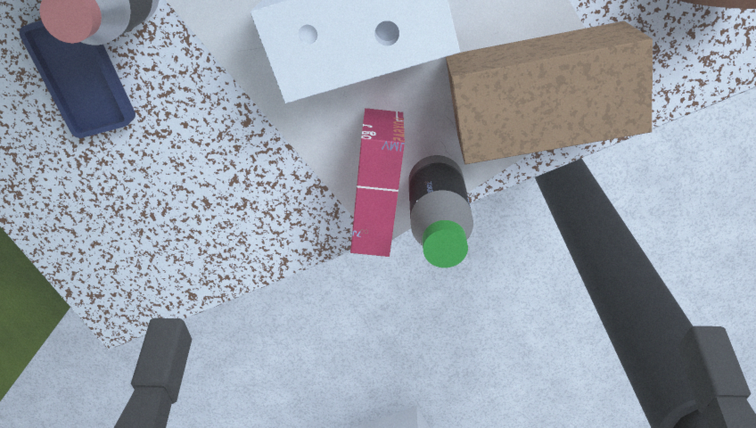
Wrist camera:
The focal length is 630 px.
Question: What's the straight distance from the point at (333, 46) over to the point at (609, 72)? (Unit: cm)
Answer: 18.0

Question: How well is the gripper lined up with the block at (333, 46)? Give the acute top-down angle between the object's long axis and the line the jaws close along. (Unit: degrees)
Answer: 17

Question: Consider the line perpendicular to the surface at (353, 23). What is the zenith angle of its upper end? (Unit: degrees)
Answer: 0

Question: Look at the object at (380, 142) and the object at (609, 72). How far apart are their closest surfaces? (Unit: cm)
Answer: 3.8

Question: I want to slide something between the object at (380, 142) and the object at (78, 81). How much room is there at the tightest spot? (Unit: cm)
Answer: 17.8

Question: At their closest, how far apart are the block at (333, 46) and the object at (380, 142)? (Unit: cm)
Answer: 3.5

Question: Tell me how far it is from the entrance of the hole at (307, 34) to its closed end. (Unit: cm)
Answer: 0.4

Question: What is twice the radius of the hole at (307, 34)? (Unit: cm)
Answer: 1.2

